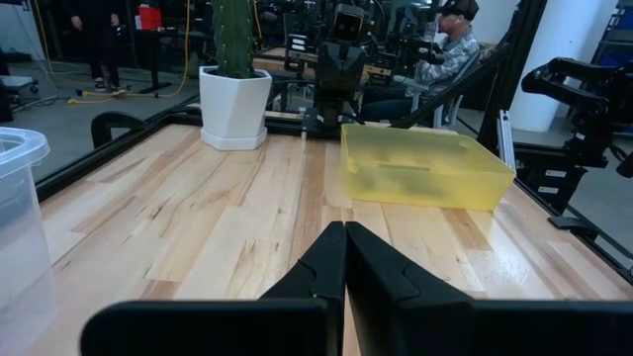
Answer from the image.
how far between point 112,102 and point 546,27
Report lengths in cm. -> 479.0cm.
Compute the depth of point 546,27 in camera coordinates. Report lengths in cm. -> 327.2cm.
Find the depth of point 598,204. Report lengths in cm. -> 245.9cm.
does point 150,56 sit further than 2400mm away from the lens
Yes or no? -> Yes.
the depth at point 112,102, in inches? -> 143.7in.
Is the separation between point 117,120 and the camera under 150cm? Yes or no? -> Yes.
